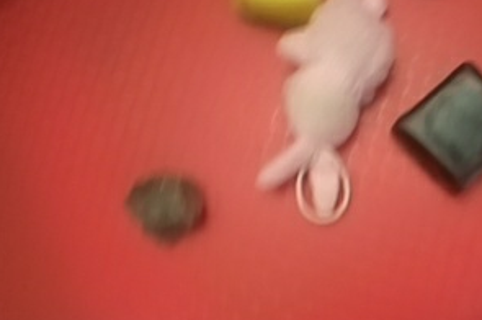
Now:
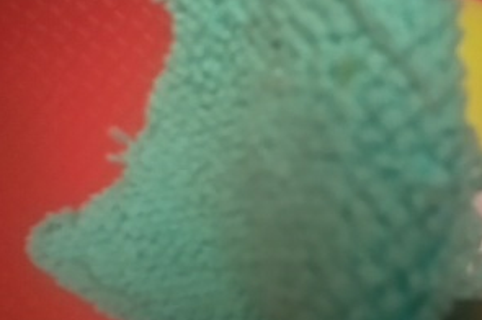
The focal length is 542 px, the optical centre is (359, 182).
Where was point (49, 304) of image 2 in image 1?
[59, 271]
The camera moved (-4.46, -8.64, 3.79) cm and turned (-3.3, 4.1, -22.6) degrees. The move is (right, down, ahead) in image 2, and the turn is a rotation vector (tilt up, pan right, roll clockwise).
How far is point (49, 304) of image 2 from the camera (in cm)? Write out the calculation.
Same point in image 1: (59, 271)
Lens distortion: too large to triangulate
Estimated depth ≈ 21.9 cm
